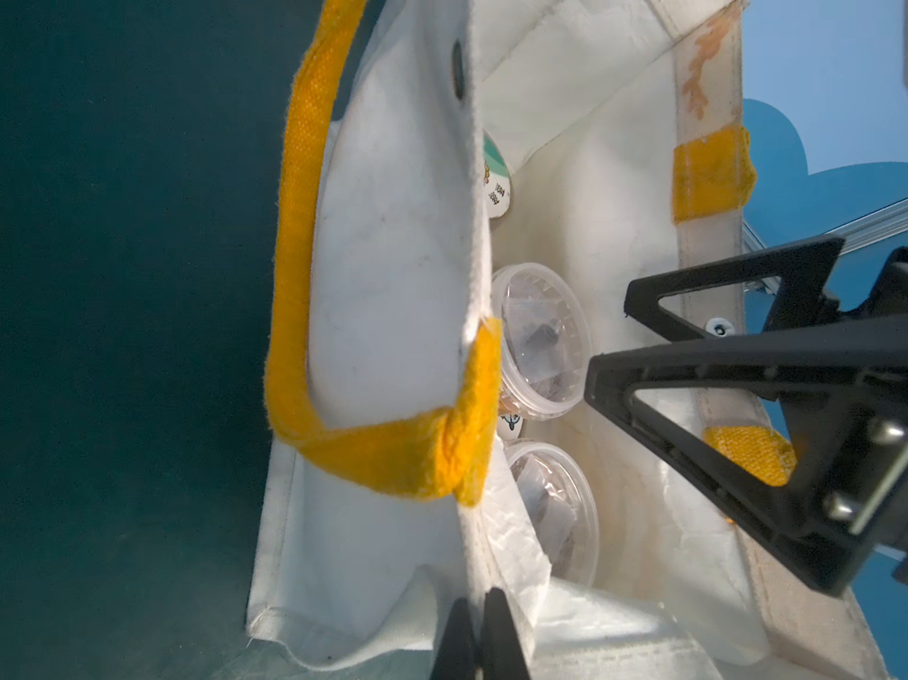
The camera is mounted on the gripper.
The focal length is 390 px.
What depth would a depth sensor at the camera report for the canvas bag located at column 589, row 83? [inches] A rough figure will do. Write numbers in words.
Nine inches.
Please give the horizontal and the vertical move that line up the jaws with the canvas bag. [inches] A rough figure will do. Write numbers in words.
Three inches to the right / five inches up.
